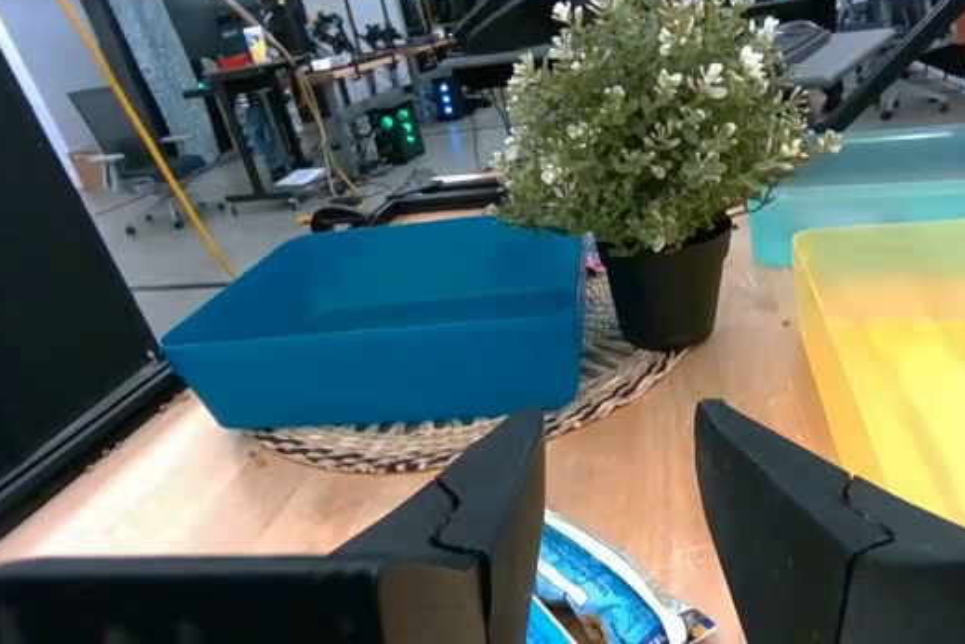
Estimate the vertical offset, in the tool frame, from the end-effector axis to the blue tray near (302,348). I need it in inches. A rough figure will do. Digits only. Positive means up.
-3
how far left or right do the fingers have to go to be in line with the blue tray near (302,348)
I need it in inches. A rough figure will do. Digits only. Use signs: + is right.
-6
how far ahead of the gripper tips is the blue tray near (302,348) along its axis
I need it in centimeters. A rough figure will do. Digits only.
22
